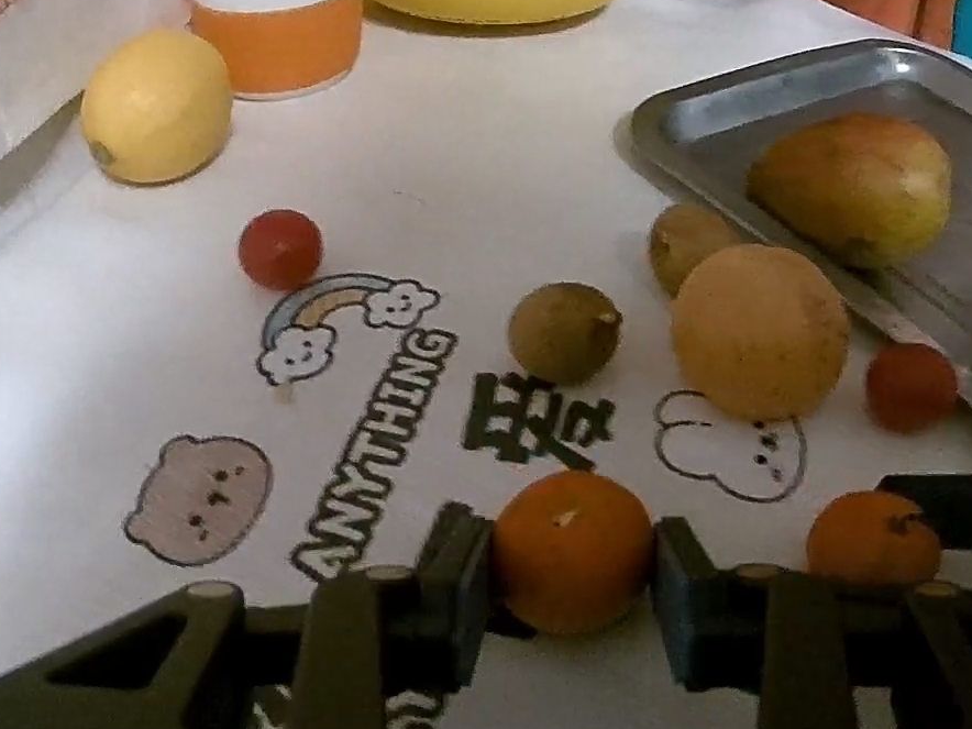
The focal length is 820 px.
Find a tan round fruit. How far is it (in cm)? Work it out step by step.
Location: (762, 330)
Edge pixels: (671, 333), (848, 333)
Size in the image = 848 - 671 = 177 px
Actual size ≈ 4.5 cm
Distance = focal length · actual size / size in the image = 820 · 4.5 / 177 = 20.8 cm
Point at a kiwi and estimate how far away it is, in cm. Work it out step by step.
Location: (566, 326)
Edge pixels: (512, 311), (613, 352)
Size in the image = √((613 - 512)² + (352 - 311)²) = 109 px
Actual size ≈ 2.7 cm
Distance = focal length · actual size / size in the image = 820 · 2.7 / 109 = 20.3 cm
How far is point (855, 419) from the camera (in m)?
0.213
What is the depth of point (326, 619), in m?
0.091
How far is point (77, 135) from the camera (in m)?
0.267
